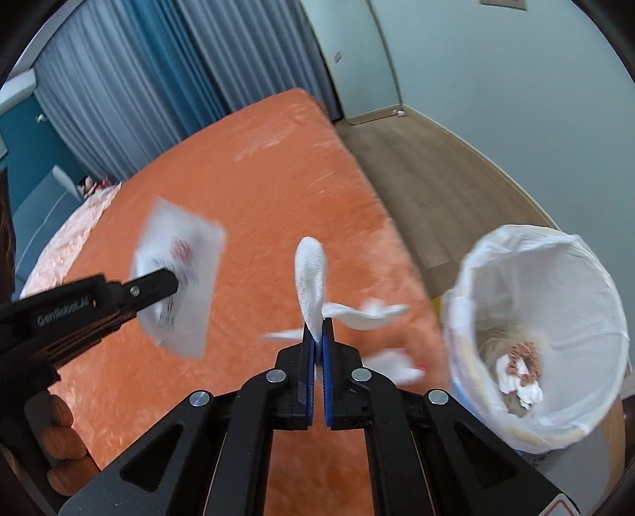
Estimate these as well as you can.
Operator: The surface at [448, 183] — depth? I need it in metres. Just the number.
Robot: 1.028
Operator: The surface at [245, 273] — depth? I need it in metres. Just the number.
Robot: 0.344
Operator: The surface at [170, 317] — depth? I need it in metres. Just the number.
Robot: 0.139
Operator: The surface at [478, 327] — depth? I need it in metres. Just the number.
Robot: 0.339
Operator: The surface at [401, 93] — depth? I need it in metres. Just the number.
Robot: 1.520
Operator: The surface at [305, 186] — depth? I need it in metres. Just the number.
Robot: 0.429
